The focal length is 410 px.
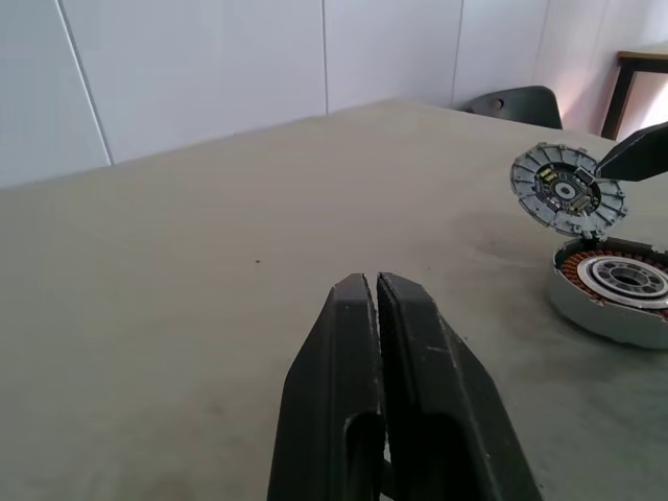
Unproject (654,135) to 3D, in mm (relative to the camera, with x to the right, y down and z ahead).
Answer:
(186, -66, 232)

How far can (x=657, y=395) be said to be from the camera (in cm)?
20.6

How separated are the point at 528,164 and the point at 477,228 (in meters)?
0.09

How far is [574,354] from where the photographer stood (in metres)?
0.23

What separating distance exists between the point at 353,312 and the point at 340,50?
821 mm

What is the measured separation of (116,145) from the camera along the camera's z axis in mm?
603

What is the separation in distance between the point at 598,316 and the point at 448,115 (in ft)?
1.99

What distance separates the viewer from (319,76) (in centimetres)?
78.8

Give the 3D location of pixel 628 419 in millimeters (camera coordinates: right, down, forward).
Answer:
(143, 80, 195)

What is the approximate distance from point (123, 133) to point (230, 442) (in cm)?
55.3

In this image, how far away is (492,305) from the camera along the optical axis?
10.79 inches

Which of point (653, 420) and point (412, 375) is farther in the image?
point (653, 420)

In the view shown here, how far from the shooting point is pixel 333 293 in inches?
3.40

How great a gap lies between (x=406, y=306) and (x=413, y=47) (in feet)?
3.09

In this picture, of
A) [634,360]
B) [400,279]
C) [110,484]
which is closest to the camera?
[400,279]

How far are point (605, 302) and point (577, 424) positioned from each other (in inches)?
3.30

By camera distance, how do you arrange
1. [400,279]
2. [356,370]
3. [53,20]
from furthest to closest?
1. [53,20]
2. [400,279]
3. [356,370]

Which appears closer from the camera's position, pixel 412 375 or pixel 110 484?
pixel 412 375

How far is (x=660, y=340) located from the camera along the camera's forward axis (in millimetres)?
232

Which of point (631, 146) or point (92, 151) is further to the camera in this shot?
point (92, 151)

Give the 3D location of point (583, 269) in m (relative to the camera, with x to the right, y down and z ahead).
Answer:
(0.164, 0.012, 0.264)

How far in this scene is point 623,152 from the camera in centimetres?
23.5

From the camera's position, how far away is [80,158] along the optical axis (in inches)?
22.77
